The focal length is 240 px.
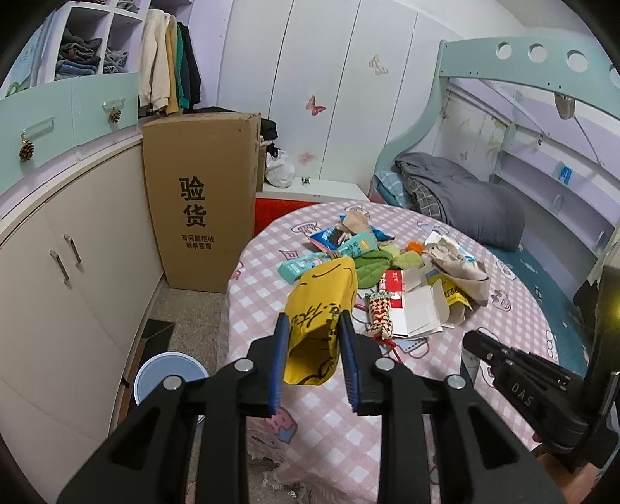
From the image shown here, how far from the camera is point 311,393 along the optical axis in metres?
0.176

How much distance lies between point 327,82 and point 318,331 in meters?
1.525

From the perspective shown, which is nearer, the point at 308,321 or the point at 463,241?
the point at 308,321

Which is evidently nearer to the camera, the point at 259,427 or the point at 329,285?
the point at 329,285

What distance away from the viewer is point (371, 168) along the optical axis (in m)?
1.542

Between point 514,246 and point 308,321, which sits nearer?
point 308,321

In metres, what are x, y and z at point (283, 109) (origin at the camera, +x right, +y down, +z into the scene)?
(-0.171, -0.910, 1.242)

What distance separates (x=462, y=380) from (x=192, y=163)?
91.5 cm

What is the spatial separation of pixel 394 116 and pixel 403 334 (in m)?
1.558

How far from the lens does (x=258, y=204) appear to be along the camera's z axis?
1252 mm

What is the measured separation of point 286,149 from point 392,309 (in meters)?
1.399

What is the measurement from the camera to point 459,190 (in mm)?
1056

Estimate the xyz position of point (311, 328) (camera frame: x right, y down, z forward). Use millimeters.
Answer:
(0, 33, 112)

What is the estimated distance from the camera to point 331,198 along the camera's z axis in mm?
1327

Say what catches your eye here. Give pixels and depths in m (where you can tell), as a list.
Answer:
- grey duvet (461,202): 1.023 m
- light blue bin (158,367): 0.562 m
- cupboards (74,279)
- yellow paper bag (322,306): 0.119 m
- tall cardboard box (201,202): 0.841 m

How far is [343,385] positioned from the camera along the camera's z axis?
7.31 inches

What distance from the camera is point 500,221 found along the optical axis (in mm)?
1039

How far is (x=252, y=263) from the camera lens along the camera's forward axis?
0.295m
